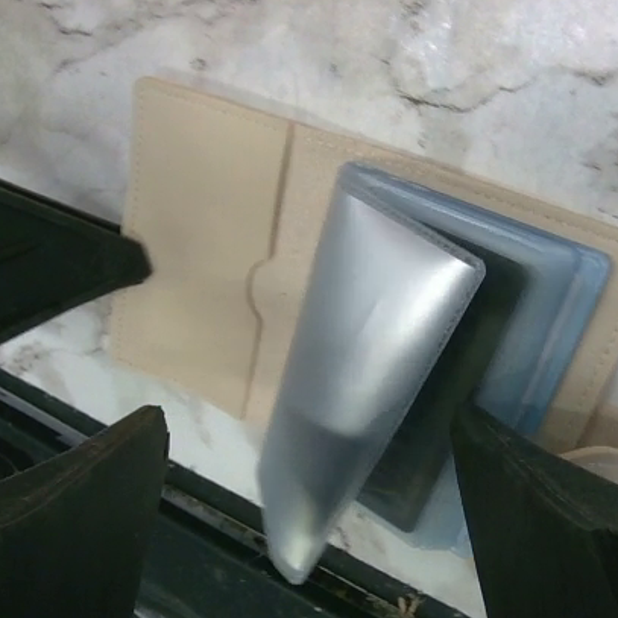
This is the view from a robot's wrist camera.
Question: I need to line up with the tan-beige bifold card holder at x=231, y=182. How far sideways, in centimetres?
Answer: 2.4 cm to the left

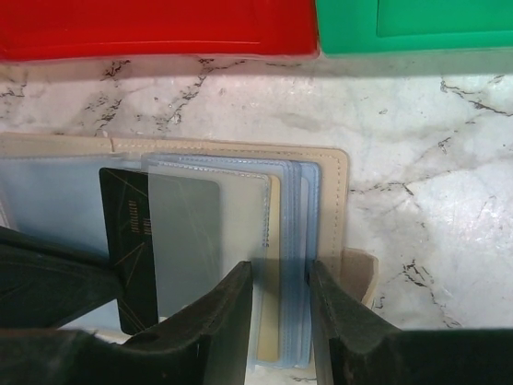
Question: I need to line up with the red tray at x=40, y=29. How far sideways, in centimetres?
Answer: 7.4 cm to the left

